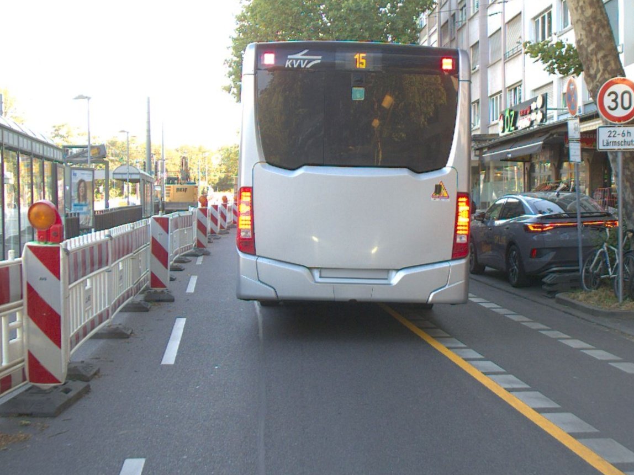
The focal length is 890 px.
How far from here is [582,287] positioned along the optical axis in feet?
45.6

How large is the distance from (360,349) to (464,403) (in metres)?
2.48

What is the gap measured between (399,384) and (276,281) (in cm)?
211

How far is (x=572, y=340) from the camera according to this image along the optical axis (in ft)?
32.5

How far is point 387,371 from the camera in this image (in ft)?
27.0

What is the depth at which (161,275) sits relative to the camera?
13.4m

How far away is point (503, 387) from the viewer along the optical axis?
293 inches

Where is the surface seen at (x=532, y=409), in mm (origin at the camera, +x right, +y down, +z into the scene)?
(1612, 1231, 6667)

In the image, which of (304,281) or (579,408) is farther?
(304,281)

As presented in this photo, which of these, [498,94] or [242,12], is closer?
[498,94]

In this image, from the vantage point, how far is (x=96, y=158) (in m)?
34.9

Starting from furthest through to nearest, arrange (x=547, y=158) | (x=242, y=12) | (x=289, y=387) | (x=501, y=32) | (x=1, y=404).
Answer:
(x=242, y=12), (x=501, y=32), (x=547, y=158), (x=289, y=387), (x=1, y=404)

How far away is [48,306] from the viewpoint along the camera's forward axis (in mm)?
6651

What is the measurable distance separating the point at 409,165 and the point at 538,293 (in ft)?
20.8

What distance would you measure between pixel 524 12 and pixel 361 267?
30.1 m

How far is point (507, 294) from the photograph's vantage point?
14.6 metres

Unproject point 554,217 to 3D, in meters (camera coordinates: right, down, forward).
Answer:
(4.00, -0.32, 14.84)

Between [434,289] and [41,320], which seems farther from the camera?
[434,289]

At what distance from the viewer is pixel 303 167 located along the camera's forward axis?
912cm

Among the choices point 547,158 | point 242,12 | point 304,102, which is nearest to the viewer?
point 304,102

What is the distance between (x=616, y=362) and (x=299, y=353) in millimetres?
3115

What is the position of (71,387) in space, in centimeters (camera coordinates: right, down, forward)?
(-186, 108, 693)

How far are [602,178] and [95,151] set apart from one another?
18965mm
